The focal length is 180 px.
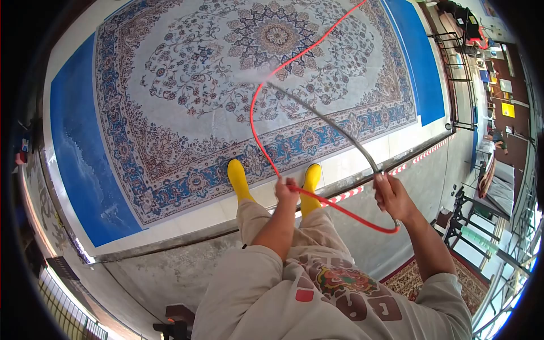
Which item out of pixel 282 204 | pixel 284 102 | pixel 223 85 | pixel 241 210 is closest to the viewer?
pixel 282 204

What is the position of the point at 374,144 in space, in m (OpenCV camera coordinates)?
(0.852, -0.254, 1.426)

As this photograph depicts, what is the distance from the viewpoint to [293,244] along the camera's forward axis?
1.879 feet

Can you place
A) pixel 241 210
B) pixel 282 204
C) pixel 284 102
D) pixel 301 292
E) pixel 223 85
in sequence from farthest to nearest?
pixel 284 102 → pixel 223 85 → pixel 241 210 → pixel 282 204 → pixel 301 292

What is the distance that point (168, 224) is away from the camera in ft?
3.655

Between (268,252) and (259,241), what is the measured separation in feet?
0.221

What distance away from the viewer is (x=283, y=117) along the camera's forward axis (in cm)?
112.6

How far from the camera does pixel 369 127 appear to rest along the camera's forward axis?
1337mm

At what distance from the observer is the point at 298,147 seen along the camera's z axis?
1207 millimetres

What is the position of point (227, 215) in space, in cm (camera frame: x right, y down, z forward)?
(-39.1, 30.9, 120.6)

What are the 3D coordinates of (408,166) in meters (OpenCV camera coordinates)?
(1.428, -0.071, 1.589)

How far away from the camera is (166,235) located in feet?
3.561

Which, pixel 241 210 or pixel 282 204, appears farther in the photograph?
pixel 241 210

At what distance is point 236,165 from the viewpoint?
102.9 cm

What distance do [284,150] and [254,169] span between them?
0.241m

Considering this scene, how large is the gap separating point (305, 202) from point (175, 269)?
130.2cm

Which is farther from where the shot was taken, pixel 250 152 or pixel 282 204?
pixel 250 152

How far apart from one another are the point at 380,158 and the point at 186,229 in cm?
178.5

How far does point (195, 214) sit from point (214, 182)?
297 mm

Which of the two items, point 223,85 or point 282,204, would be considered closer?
point 282,204

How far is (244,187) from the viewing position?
1.043m

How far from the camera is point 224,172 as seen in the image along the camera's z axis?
1115 mm

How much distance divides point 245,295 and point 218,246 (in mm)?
1169
